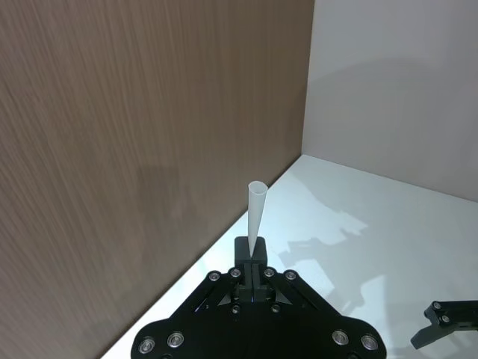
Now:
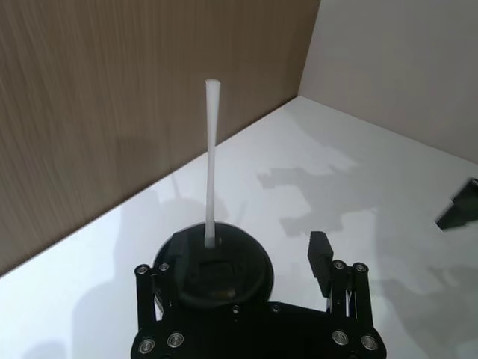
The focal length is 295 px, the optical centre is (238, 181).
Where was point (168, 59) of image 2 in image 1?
[188, 178]
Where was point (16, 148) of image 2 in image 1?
[82, 285]
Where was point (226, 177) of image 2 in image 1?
hidden
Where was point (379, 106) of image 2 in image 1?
[380, 159]
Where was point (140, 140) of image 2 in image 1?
[172, 244]
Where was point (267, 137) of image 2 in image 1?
[280, 205]
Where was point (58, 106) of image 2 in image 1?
[110, 245]
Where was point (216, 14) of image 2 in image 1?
[222, 130]
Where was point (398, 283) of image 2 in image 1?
[415, 350]
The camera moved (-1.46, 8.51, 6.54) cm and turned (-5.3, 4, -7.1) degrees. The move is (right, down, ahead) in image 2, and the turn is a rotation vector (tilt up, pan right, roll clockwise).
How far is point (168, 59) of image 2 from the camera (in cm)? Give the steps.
In image 1: (188, 178)
Lens distortion: small
With the camera's turn undone = (188, 178) rotated by (5.3, -4, 7.1) degrees = (169, 143)
Disparity in y = 143 - 59 = 84 px
Pixels from centre = 143 - 181 = -38 px
Depth = (focal length · move down - pixels from centre · move ahead) / disparity = (295 · 8.51 - (-38) · 6.54) / 84 = (2510.45 - (-248.52)) / 84 = 2758.97 / 84 = 32.8 cm
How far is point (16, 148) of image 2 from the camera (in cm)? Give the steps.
In image 1: (82, 285)
Lens distortion: small
With the camera's turn undone = (82, 285) rotated by (5.3, -4, 7.1) degrees = (49, 237)
Disparity in y = 237 - 148 = 89 px
Pixels from centre = 237 - 181 = 56 px
Depth = (focal length · move down - pixels from centre · move ahead) / disparity = (295 · 8.51 - 56 · 6.54) / 89 = (2510.45 - 366.24) / 89 = 2144.21 / 89 = 24.1 cm
